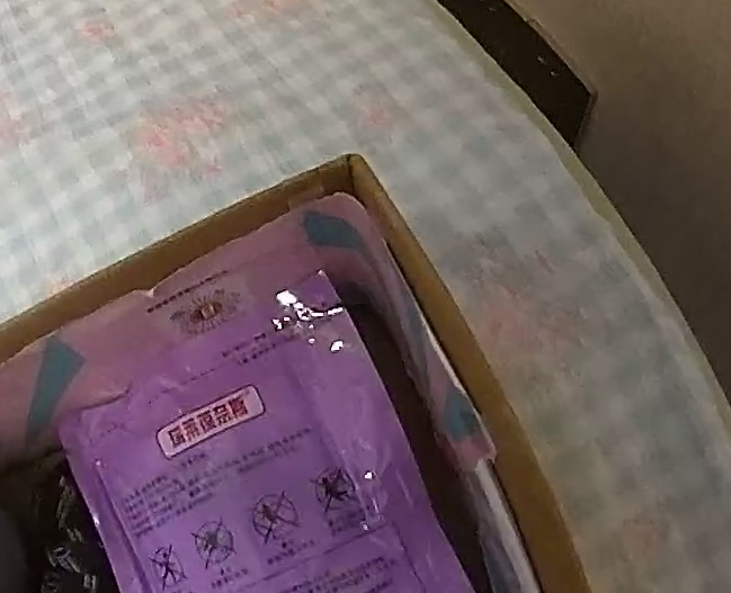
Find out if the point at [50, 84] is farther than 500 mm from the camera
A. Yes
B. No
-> B
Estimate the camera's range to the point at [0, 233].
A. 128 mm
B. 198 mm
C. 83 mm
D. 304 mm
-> D
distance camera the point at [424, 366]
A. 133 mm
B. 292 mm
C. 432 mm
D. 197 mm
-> D
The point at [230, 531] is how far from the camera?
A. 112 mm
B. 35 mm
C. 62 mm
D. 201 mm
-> D
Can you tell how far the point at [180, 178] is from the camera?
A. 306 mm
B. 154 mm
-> A
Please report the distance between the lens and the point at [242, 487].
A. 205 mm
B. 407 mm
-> A
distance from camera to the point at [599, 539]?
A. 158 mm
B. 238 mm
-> B
